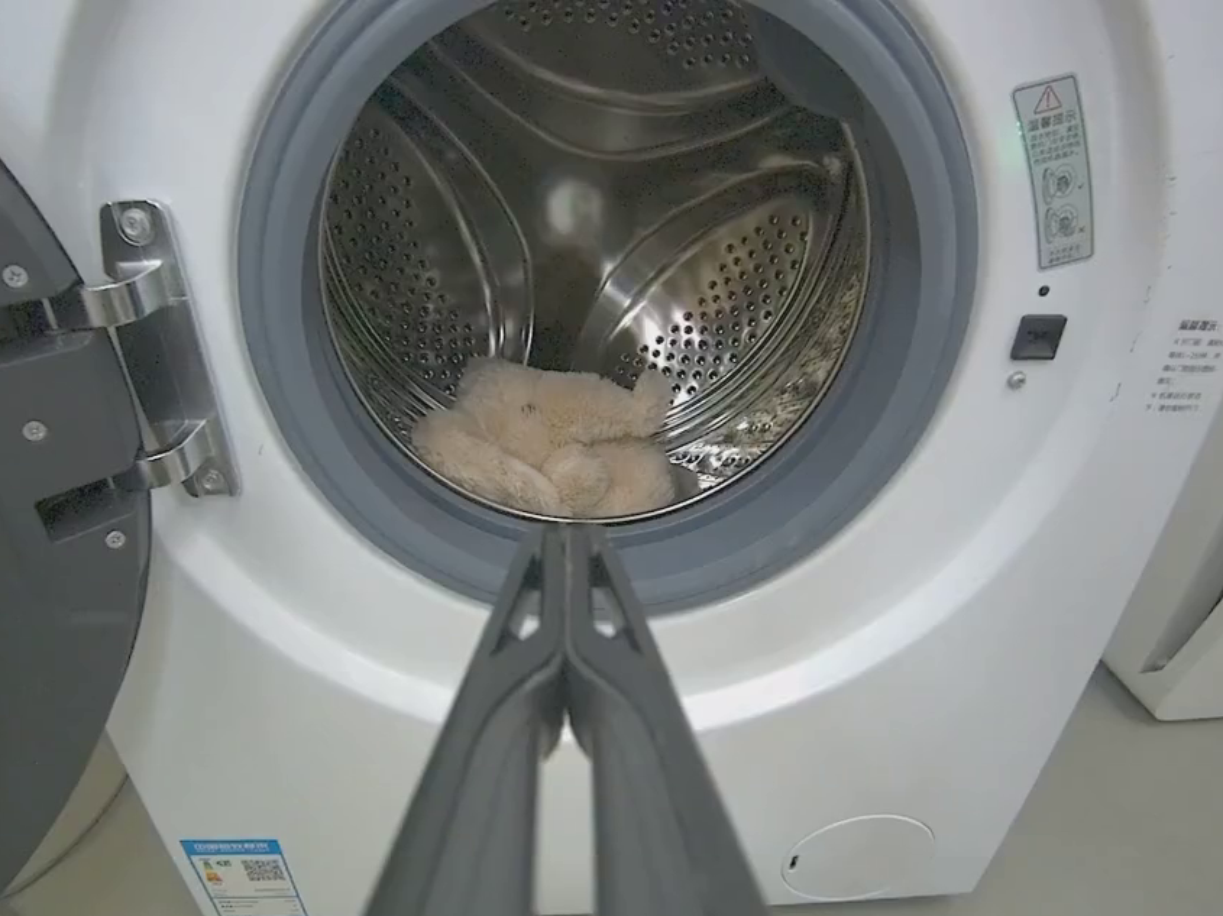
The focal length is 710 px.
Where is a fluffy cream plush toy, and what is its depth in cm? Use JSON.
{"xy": [539, 443], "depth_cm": 51.7}
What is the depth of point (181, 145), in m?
0.291
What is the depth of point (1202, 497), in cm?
67.9
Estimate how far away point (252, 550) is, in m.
0.392
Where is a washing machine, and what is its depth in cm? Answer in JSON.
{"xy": [102, 251], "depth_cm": 30.4}
